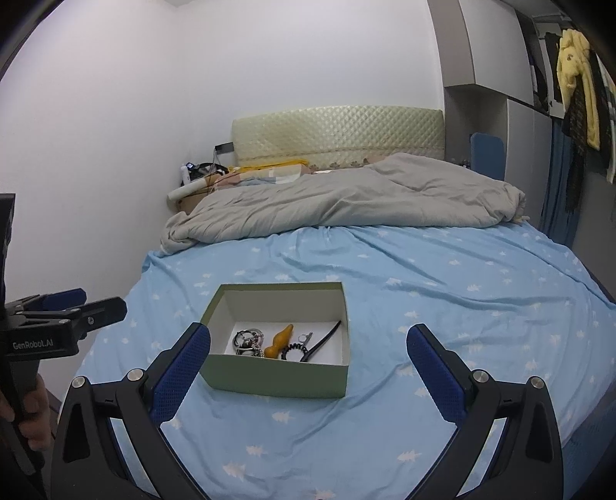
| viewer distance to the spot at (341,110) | 157.1 cm |
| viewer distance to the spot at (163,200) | 146.8 cm |
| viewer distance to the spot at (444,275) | 55.6 cm |
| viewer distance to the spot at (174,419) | 29.4 cm |
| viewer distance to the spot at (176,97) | 144.0 cm |
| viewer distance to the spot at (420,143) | 161.6 cm |
